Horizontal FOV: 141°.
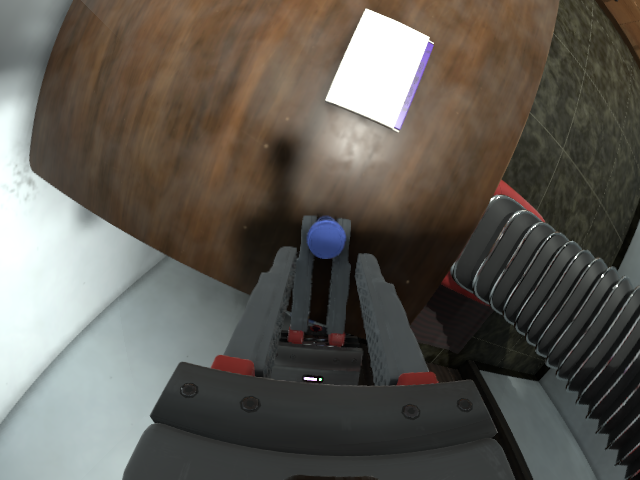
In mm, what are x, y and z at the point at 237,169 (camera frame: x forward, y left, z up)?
(218, 73, 63)

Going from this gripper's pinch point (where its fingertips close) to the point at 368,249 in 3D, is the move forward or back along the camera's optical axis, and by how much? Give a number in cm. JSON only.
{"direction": "forward", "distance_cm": 7.5}

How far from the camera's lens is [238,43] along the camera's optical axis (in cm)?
17.7

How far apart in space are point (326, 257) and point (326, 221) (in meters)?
0.027

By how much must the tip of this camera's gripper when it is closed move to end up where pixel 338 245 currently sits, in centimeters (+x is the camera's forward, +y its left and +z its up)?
(2.6, -0.9, 1.0)

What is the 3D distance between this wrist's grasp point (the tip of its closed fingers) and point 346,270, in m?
0.051

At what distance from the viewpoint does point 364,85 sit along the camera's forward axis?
180mm

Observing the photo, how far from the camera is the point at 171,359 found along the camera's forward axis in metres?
0.600

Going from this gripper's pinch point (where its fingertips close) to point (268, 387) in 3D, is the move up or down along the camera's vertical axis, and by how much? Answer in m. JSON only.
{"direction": "down", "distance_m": 0.021}

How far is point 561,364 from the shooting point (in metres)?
0.401

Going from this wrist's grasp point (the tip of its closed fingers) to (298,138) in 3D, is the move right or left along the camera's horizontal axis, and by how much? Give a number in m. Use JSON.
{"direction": "left", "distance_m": 0.022}

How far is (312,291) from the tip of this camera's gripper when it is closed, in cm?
10.0

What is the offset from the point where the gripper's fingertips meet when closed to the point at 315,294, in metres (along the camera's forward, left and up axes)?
(0.093, 0.009, -0.041)

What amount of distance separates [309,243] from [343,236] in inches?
1.01

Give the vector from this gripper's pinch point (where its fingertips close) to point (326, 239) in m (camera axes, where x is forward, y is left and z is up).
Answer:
(0.024, -0.001, 0.015)

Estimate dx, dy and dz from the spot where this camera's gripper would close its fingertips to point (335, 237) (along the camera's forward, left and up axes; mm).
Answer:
(23, -7, 16)

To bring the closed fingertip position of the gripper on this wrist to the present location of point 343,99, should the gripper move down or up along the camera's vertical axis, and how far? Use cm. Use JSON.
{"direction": "up", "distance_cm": 12.5}

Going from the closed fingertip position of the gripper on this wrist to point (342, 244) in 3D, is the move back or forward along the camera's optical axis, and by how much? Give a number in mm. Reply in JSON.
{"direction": "forward", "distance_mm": 25}

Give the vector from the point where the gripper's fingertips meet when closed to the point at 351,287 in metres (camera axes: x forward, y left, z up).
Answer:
(0.089, -0.027, -0.033)

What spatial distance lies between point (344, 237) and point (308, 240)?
0.091 feet
